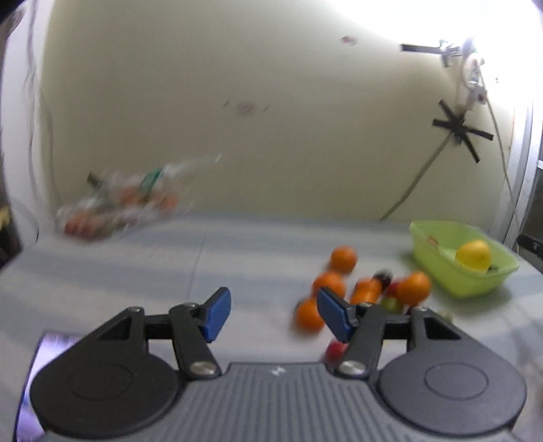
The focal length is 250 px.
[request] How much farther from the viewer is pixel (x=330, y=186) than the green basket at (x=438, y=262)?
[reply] Pixel (x=330, y=186) sits 0.208 m further back.
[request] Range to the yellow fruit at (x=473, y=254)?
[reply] It's about 0.299 m away.
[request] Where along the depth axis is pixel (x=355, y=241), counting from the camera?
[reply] The depth is 0.442 m.
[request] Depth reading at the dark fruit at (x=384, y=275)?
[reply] Estimated at 0.306 m.
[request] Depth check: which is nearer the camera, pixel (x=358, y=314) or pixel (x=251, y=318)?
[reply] That's pixel (x=358, y=314).
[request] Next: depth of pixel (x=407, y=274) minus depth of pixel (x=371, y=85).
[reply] -0.077 m.
